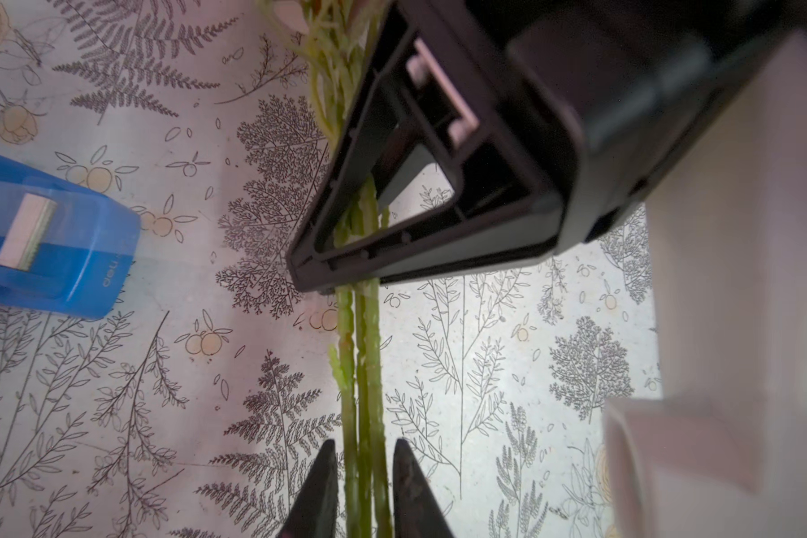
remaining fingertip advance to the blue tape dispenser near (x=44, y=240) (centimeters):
4
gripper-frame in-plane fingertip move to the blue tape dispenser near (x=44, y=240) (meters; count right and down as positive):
[-0.12, -0.05]
